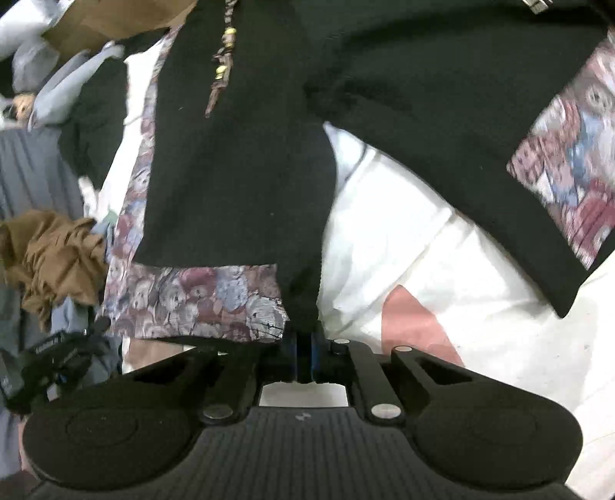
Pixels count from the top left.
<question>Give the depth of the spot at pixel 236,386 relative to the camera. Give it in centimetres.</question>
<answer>6.7</answer>
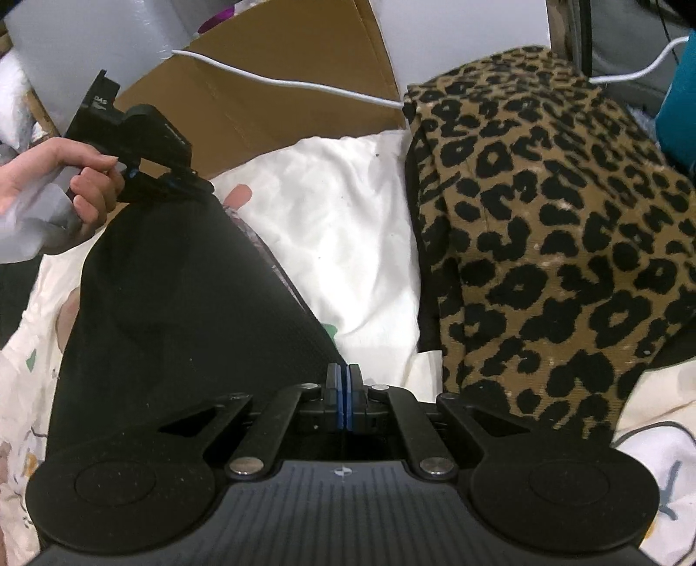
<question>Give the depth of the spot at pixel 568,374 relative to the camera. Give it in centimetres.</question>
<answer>12.1</answer>
